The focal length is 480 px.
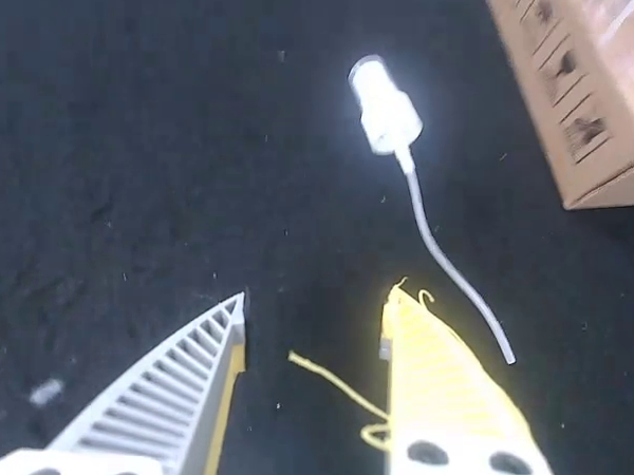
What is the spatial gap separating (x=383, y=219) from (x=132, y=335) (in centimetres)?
12.0

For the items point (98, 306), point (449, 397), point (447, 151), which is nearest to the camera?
point (449, 397)

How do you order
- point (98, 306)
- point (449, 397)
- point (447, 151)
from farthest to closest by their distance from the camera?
point (447, 151) → point (98, 306) → point (449, 397)

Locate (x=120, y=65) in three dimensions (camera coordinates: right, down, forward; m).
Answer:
(-0.098, -0.086, 0.236)

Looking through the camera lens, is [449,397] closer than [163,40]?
Yes

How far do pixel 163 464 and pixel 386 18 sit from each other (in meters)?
0.26

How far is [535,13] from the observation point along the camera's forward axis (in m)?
0.26

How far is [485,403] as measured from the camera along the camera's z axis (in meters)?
0.09

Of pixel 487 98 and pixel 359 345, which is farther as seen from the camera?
pixel 487 98

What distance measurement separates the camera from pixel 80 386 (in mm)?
180

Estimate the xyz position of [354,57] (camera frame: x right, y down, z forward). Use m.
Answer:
(0.020, -0.098, 0.261)

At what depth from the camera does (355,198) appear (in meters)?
0.23

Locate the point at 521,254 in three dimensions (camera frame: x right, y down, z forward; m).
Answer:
(0.094, 0.008, 0.228)

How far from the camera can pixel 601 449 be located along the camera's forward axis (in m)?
0.20

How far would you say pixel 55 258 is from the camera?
0.644 feet

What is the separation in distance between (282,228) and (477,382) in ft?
0.44

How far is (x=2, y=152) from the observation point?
21.0cm

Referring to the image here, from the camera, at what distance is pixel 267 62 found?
0.25m

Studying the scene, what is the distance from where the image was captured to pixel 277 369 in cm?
19.3

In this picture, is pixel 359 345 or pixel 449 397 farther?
pixel 359 345

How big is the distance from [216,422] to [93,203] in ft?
0.47

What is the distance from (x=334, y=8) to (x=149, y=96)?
11.7 centimetres

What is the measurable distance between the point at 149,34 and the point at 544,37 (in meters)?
0.20
